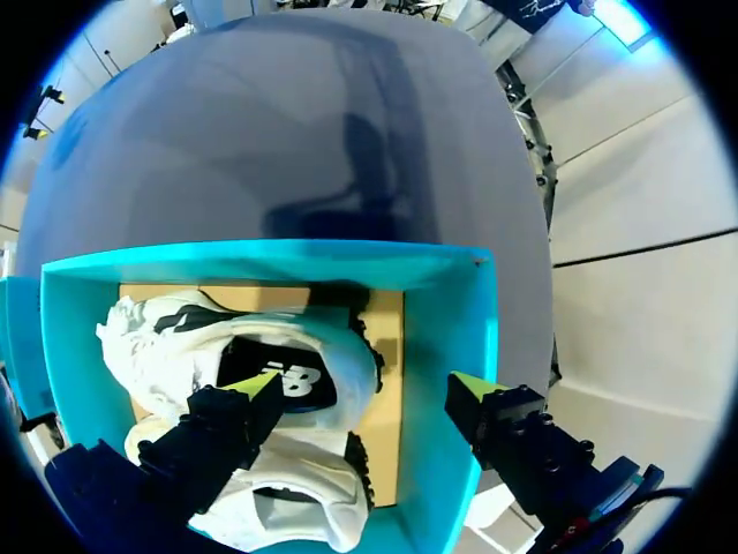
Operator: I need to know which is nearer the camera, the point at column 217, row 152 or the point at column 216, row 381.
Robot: The point at column 216, row 381.
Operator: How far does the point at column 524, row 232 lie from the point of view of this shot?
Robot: 11.0 inches.
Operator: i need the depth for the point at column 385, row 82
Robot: 10.6 inches.
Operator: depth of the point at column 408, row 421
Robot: 8.2 inches.
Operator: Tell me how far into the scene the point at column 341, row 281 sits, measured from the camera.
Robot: 6.9 inches.
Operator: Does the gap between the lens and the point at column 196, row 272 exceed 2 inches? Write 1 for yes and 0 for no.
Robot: 1
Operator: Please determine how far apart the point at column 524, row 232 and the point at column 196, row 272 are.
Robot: 14.4 inches.
